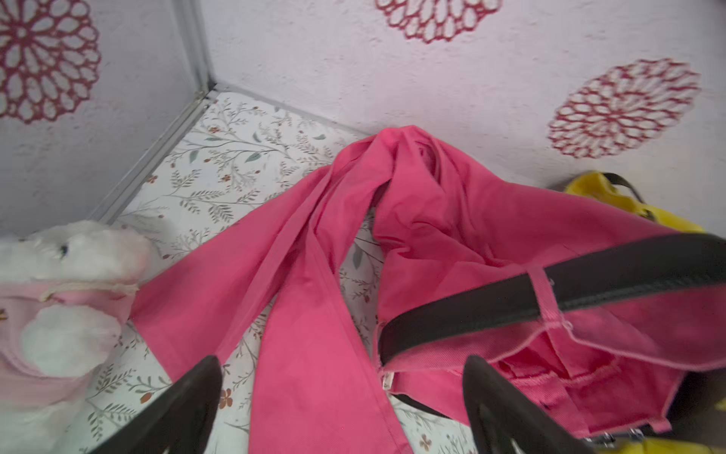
Tell me how far into the scene the belt @ (x=510, y=302) sits, measured from the camera. (Unit: cm)
16.7 cm.
What's the range from the camera to the pink trousers @ (x=315, y=275), in cm?
31.3 cm.
the depth at the surface at (x=292, y=422), in cm?
26.7 cm.
Camera distance of the surface at (x=445, y=373), in cm?
25.8 cm.
I'd like to know which is nearer the camera: the surface at (x=499, y=413) or the surface at (x=70, y=173).
The surface at (x=499, y=413).
Work out how far the surface at (x=508, y=376) is from the camera's viewpoint. (Unit: cm)
25.3 cm.
For the surface at (x=360, y=433) and the surface at (x=504, y=52), whose distance to the camera is larger?
The surface at (x=504, y=52).
